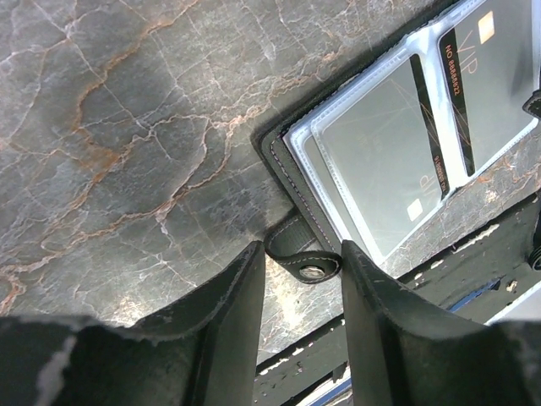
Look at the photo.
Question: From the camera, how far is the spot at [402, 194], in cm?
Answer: 17.1 centimeters.

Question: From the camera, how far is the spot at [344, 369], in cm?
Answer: 23.9 centimeters.

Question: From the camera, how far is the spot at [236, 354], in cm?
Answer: 9.0 centimeters.

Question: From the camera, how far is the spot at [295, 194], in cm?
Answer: 15.2 centimeters.

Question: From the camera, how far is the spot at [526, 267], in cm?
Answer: 29.6 centimeters.

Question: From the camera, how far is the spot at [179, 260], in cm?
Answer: 14.8 centimeters.

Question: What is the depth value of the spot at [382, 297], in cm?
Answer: It's 8.6 centimeters away.

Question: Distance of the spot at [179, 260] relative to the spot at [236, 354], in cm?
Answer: 6.5 centimeters or so.

